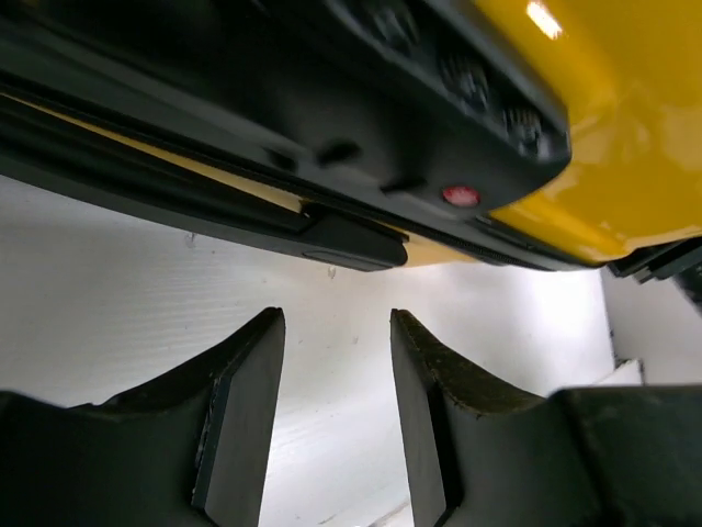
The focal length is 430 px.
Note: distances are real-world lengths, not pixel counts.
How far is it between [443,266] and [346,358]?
12.8 centimetres

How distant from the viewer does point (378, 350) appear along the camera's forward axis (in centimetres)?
29.2

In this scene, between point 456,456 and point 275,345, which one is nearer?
point 456,456

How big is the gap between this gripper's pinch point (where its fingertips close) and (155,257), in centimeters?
10.6

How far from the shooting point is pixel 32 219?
0.173 metres

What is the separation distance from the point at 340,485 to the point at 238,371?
199mm

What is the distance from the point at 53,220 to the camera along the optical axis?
0.581 ft

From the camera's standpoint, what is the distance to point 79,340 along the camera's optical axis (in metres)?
0.178

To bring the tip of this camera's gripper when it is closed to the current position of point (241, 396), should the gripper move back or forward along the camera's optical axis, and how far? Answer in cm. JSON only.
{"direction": "back", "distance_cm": 5.7}

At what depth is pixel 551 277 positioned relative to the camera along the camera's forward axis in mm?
488

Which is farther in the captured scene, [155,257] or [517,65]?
[155,257]

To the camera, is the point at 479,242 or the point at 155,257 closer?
the point at 479,242

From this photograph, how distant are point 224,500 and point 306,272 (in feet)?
0.603

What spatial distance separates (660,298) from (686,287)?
39.2cm

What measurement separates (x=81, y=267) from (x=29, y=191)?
3.6cm

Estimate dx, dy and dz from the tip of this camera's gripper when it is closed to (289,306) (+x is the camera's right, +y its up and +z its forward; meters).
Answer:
(-0.032, -0.005, 0.100)

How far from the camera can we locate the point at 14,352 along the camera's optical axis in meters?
0.164

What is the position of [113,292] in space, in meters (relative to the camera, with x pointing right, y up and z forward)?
(-0.107, -0.010, 0.189)

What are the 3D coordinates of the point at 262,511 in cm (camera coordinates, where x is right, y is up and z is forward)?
(-4.8, -12.5, 22.1)

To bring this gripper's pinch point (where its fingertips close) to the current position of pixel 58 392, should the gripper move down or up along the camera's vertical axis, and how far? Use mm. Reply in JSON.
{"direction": "down", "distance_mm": 33}

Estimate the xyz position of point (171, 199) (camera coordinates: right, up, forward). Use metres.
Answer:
(-0.048, 0.018, 0.112)

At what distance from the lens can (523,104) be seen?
73 millimetres

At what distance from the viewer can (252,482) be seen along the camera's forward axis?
0.104 metres

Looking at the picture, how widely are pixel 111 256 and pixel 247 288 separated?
68 mm

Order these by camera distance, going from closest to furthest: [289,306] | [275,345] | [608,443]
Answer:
1. [608,443]
2. [275,345]
3. [289,306]

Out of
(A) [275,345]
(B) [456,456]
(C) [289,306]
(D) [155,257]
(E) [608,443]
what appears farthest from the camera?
(C) [289,306]

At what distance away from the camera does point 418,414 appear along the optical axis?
8.7 centimetres
